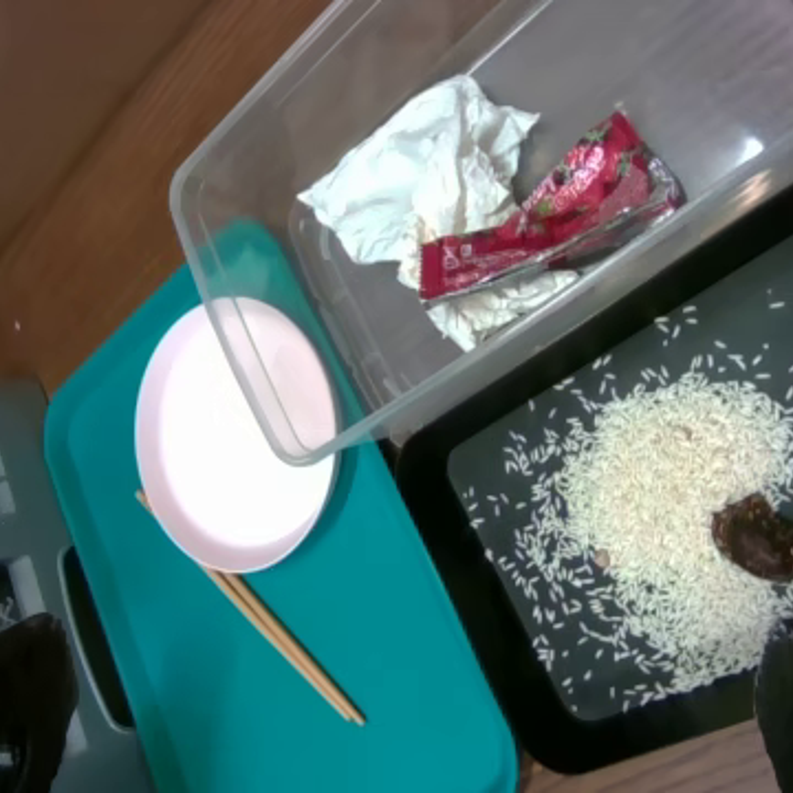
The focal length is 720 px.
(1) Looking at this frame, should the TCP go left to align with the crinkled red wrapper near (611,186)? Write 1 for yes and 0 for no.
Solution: 0
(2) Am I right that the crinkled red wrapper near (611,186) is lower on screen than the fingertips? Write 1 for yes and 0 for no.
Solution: 0.
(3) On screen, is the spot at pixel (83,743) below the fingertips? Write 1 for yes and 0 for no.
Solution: 1.
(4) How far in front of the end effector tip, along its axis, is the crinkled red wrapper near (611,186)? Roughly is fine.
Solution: ~11 in.
